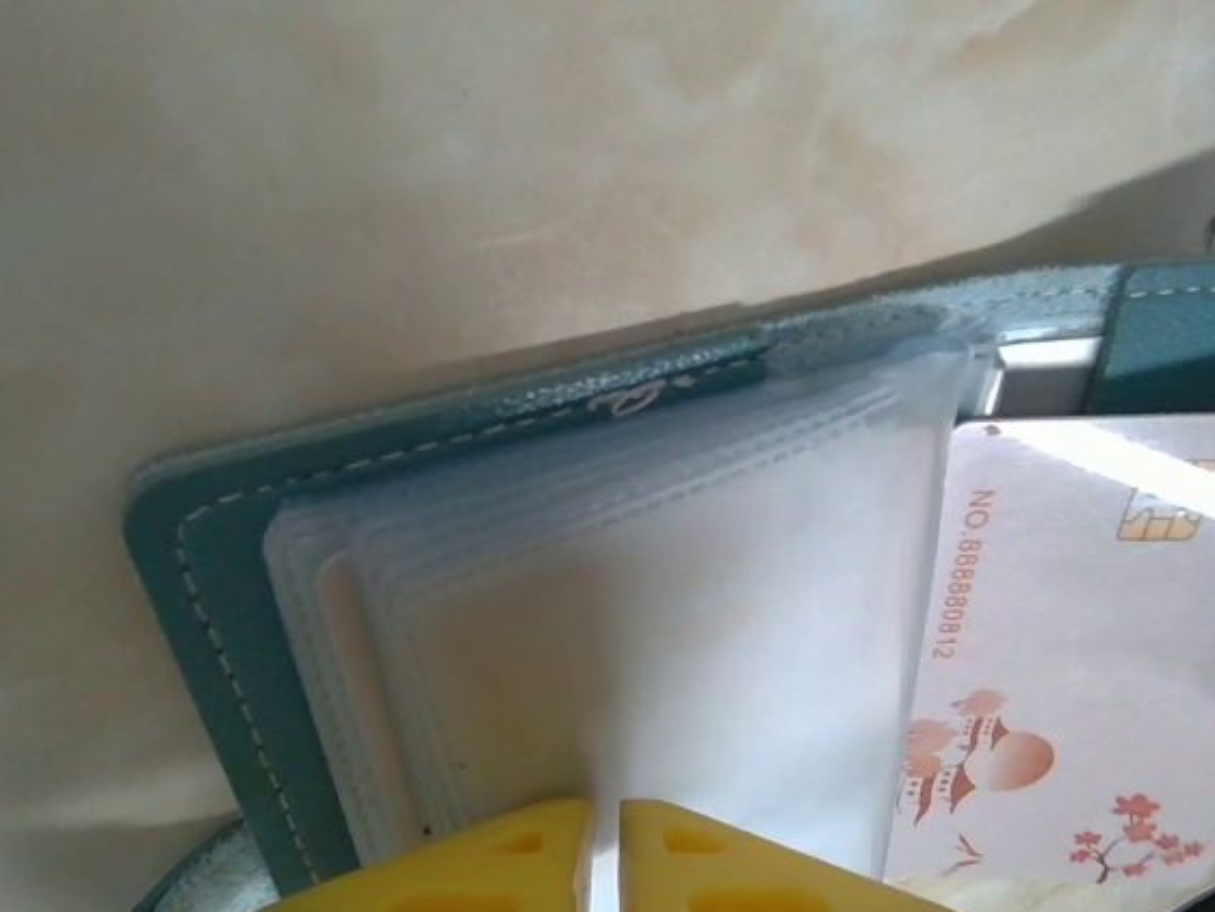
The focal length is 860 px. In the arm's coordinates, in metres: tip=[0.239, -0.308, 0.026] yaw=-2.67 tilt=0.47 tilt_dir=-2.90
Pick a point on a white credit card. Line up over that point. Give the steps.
White credit card: pixel (1118, 557)
Where the gripper would land: (558, 761)
Offset right in the picture ≈ 0.065 m
Offset up in the picture ≈ 0.022 m
Picture right, in the arm's axes = (cos(yaw), sin(yaw)) = (cos(-2.67), sin(-2.67)) = (-0.891, -0.454)
Picture up, in the arm's axes = (-sin(yaw), cos(yaw)) = (0.454, -0.891)
Move = offset right × picture right + offset up × picture up = 0.065 × (-0.891, -0.454) + 0.022 × (0.454, -0.891) = (-0.048, -0.049) m
Target = tip + move = (0.239, -0.308) + (-0.048, -0.049) = (0.191, -0.357) m
Length of the move = √((-0.048)² + (-0.049)²) = 0.069 m
Lined up already (within 0.02 m)? 0.069 ≥ 0.02, so no
